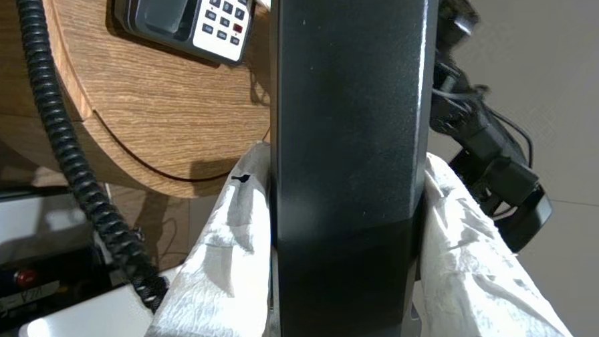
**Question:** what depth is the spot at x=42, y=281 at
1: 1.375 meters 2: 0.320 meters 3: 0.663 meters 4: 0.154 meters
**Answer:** 3

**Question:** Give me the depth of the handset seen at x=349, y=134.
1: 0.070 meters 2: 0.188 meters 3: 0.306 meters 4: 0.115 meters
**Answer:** 4

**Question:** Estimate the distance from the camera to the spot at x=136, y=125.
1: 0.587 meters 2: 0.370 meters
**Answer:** 2

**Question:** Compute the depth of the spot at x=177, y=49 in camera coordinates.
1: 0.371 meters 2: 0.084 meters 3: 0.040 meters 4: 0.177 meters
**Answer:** 1

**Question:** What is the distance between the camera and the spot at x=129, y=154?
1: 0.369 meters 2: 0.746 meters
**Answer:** 1

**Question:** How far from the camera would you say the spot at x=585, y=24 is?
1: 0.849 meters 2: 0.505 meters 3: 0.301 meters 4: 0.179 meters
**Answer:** 1

